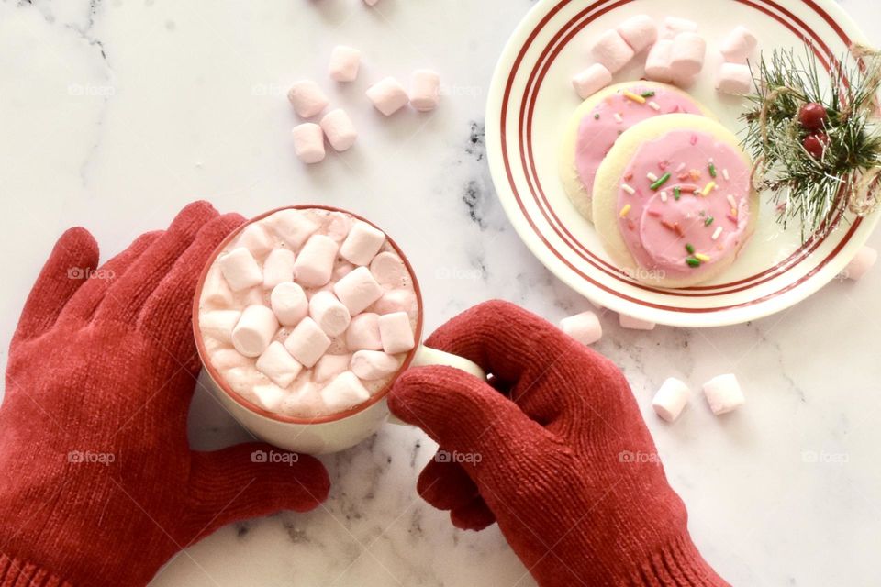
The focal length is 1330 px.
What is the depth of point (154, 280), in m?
0.56
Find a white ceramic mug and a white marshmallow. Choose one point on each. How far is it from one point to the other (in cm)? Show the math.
White ceramic mug: at (319, 425), depth: about 48.8 cm
White marshmallow: at (316, 261), depth: about 49.4 cm
Difference across the image: about 6.0 cm
Depth difference = 49.4 - 48.8 = 0.6 cm
Total distance = sqrt(difference across the image^2 + depth difference^2) = sqrt(6.0^2 + 0.6^2) = 6.0 cm
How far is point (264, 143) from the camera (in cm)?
60.9
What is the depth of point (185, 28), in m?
0.61
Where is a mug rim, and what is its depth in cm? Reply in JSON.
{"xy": [284, 416], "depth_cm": 48.3}
